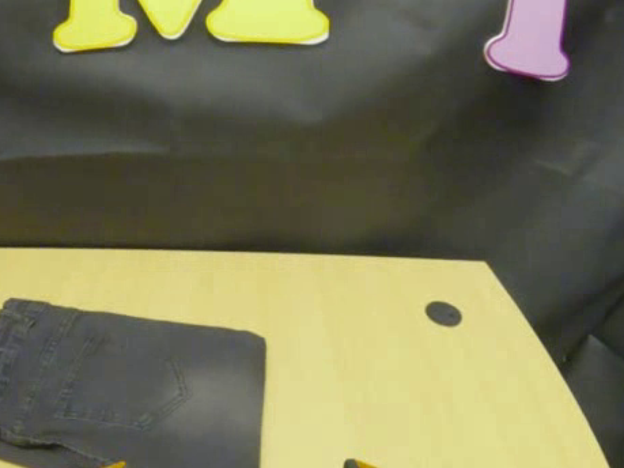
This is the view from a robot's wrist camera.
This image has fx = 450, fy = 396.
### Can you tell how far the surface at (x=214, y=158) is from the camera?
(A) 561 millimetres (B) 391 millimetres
(A) 561 millimetres

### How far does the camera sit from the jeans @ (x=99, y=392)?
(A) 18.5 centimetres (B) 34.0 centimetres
(B) 34.0 centimetres

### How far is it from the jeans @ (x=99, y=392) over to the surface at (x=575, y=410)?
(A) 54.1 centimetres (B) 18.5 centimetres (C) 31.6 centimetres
(A) 54.1 centimetres

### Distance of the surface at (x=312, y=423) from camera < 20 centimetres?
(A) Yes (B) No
(B) No

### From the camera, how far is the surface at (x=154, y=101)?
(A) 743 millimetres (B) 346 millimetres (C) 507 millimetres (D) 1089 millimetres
(C) 507 millimetres

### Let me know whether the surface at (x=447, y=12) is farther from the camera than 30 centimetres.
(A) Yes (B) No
(A) Yes

